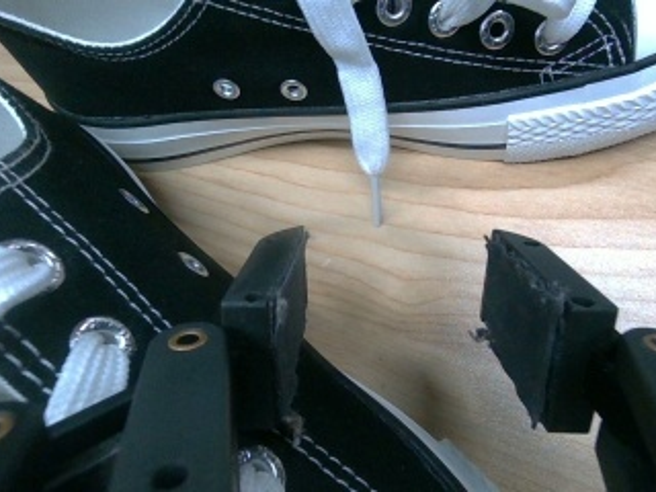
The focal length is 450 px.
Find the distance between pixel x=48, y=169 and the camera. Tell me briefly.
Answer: Maybe 11.2 cm.
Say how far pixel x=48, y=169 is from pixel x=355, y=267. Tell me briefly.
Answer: I get 9.0 cm.
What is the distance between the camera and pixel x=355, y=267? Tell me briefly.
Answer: 15.0 cm or so.
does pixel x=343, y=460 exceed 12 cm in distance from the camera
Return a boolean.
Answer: False
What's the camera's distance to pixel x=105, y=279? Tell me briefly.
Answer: I'd say 9.7 cm.
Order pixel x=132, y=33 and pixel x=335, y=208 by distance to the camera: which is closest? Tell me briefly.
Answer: Pixel x=132, y=33, I think.
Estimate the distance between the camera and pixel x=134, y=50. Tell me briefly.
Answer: 13.2 cm.
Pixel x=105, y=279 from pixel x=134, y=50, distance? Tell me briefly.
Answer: I'd say 7.4 cm.
